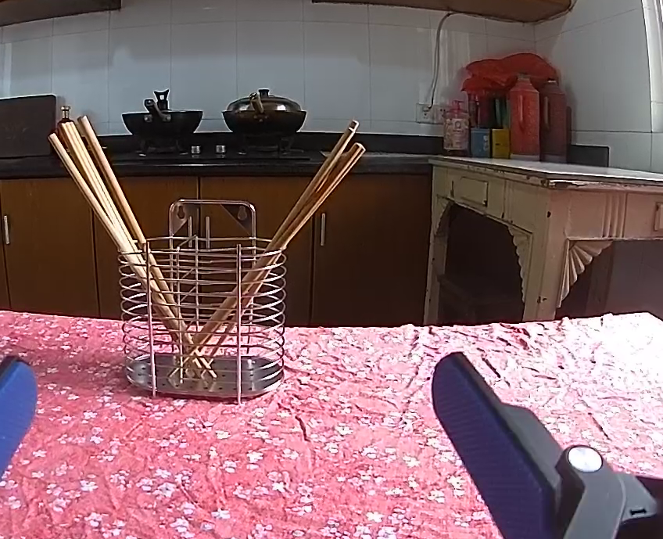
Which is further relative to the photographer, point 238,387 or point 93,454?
point 238,387

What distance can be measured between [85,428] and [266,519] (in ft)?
0.536

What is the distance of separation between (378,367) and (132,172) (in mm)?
1245

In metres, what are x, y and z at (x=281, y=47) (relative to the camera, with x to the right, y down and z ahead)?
(-0.188, -0.952, 1.908)

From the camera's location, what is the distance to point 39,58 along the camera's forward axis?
69.40 inches

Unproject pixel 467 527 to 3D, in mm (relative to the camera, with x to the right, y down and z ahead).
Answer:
(90, 157, 258)

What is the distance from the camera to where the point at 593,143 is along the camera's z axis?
171.1cm

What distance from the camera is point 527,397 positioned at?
1.371ft

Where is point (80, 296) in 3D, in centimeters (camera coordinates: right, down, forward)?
(-86.8, 10.9, 152.0)

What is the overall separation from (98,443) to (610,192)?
2.952 ft

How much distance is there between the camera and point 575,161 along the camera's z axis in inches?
71.17

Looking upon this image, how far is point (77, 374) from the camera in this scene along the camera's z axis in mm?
399

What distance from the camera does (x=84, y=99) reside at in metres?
1.845

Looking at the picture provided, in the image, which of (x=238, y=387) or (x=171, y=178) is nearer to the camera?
(x=238, y=387)

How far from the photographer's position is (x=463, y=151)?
1.990m

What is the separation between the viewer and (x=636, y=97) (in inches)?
55.24

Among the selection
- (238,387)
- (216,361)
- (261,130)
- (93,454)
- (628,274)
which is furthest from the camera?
(261,130)

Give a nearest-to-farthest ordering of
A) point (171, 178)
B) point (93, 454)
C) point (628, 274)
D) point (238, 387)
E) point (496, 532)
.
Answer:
1. point (496, 532)
2. point (93, 454)
3. point (238, 387)
4. point (628, 274)
5. point (171, 178)

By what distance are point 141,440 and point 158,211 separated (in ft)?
4.171

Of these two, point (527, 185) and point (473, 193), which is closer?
point (527, 185)

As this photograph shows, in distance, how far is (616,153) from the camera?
156.4 centimetres

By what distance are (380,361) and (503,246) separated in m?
1.039

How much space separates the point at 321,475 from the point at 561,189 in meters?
0.696
